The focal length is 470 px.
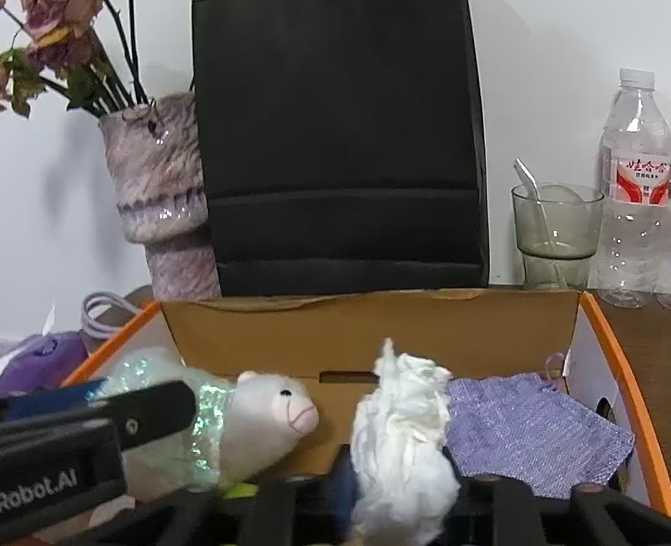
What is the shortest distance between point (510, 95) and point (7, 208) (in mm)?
911

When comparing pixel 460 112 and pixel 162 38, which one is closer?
pixel 460 112

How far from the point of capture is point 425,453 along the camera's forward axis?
9.9cm

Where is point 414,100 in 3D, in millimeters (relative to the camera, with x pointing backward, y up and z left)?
(-336, 132, -56)

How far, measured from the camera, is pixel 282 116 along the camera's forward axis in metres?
0.387

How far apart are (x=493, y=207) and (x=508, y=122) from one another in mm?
89

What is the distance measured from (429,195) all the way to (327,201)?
0.290ft

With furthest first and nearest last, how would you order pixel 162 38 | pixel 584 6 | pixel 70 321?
pixel 70 321, pixel 162 38, pixel 584 6

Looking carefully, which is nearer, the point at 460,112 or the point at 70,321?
the point at 460,112

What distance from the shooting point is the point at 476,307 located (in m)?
0.296

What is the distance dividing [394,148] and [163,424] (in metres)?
0.286

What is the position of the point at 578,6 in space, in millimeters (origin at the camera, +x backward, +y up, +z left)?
(-345, 261, -212)

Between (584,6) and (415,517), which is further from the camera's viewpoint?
(584,6)

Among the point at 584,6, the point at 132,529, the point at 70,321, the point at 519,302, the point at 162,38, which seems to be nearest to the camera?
the point at 132,529

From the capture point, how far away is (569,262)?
1.224ft

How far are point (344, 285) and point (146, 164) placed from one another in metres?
0.239

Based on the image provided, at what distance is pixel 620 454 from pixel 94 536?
196 millimetres

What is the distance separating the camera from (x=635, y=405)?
16.8cm

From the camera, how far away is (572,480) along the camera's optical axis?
0.175 metres

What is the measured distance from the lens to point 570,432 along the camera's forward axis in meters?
0.210

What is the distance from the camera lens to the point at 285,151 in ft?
1.304

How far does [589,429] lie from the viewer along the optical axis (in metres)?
0.201

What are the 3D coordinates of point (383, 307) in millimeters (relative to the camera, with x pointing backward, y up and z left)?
(-315, -23, -32)
